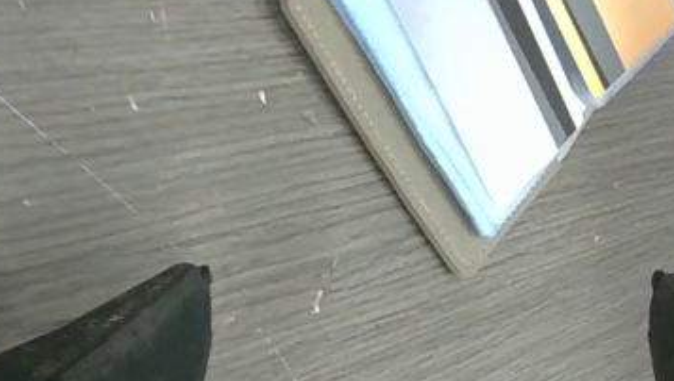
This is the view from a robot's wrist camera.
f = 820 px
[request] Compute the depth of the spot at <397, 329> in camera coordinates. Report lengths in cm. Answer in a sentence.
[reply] The spot at <397, 329> is at a depth of 24.1cm.
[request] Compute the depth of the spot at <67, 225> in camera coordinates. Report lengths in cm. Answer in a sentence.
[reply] The spot at <67, 225> is at a depth of 19.1cm.
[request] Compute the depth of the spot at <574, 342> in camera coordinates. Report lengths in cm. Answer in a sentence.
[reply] The spot at <574, 342> is at a depth of 28.6cm.
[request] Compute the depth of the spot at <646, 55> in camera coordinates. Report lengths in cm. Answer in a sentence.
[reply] The spot at <646, 55> is at a depth of 28.7cm.
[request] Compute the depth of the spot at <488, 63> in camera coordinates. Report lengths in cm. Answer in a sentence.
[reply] The spot at <488, 63> is at a depth of 24.9cm.
